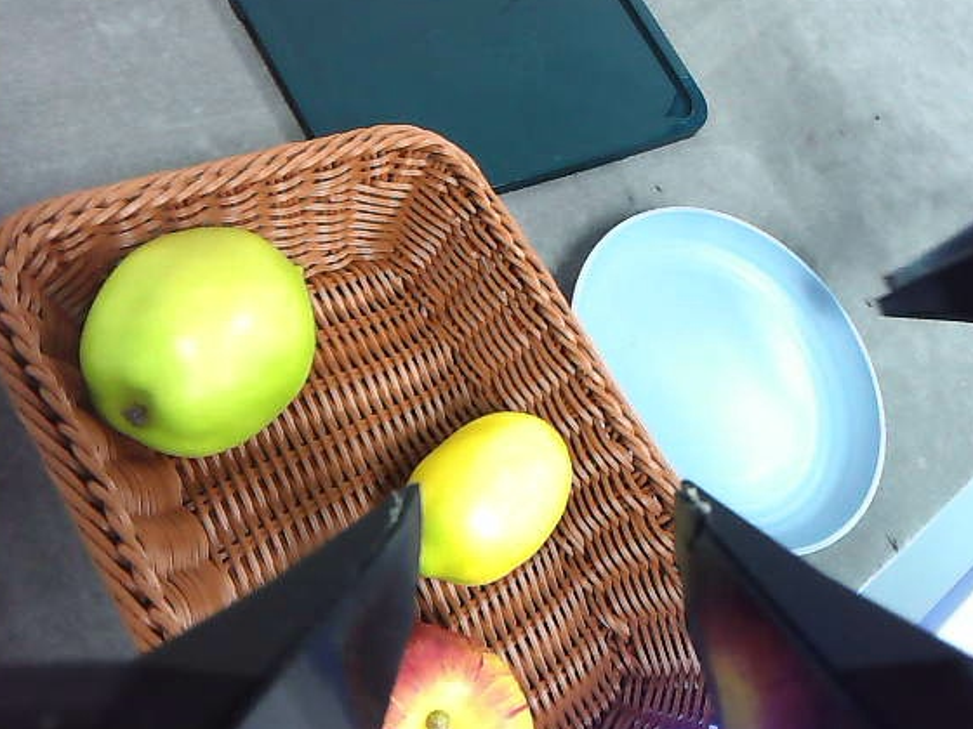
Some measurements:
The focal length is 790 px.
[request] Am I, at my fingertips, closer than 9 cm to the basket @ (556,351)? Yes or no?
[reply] No.
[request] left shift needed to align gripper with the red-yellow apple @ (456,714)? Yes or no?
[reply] Yes.
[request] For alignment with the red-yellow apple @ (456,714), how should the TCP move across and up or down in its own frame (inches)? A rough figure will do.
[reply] Left 1 in, down 5 in.
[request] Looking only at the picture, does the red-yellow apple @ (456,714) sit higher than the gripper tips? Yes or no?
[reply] No.
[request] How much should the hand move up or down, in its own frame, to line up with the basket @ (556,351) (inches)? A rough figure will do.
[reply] Down 2 in.
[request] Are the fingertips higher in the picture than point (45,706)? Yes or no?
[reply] Yes.
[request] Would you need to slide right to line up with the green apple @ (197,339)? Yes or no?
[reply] No.
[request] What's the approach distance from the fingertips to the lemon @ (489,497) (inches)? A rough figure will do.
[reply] 5 in.
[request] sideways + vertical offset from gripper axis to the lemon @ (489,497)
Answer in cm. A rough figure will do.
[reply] Left 2 cm, down 8 cm.
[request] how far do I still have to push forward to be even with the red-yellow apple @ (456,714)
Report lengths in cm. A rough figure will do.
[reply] 7 cm.
